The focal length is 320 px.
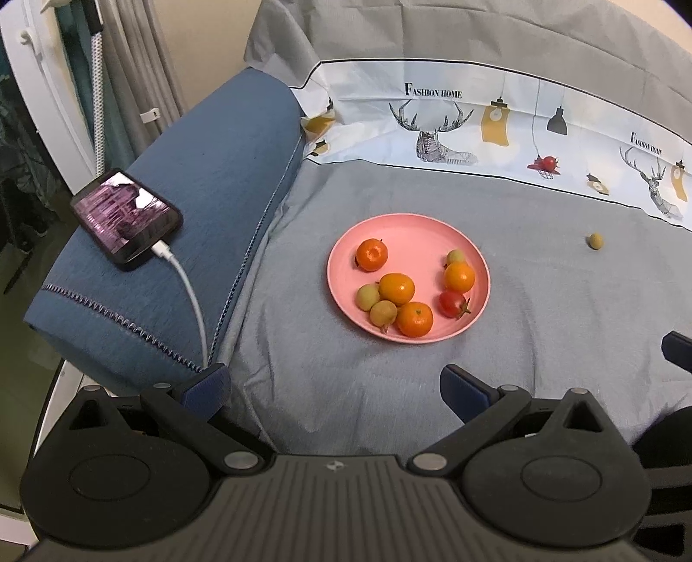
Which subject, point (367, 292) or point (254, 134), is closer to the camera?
point (367, 292)

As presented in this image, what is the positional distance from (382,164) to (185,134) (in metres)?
0.350

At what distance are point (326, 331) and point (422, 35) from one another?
60.4 cm

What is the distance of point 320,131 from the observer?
0.620 m

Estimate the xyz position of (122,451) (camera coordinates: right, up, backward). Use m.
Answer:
(-0.049, -0.037, -0.053)

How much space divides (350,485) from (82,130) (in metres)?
1.122

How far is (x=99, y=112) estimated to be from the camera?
18.84 inches

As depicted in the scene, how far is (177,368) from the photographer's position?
0.822 feet

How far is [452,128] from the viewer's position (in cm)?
60.4

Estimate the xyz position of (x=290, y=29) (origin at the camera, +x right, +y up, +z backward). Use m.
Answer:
(-0.097, 0.527, -0.491)

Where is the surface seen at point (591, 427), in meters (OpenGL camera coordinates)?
(0.075, -0.041, -0.066)

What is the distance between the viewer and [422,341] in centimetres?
32.3

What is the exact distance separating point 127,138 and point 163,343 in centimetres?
72.6

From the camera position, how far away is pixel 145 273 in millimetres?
243

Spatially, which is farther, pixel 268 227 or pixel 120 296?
pixel 268 227

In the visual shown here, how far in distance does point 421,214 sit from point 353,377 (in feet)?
0.917

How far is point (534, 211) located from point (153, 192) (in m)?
0.559

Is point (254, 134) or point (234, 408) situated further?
point (254, 134)

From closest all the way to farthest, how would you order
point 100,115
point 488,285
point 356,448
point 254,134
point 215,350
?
point 356,448, point 215,350, point 488,285, point 254,134, point 100,115

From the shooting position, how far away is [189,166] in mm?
333

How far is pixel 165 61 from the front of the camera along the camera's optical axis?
27.72 inches

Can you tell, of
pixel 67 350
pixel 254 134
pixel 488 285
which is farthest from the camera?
pixel 254 134

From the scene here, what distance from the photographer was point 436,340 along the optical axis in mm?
325
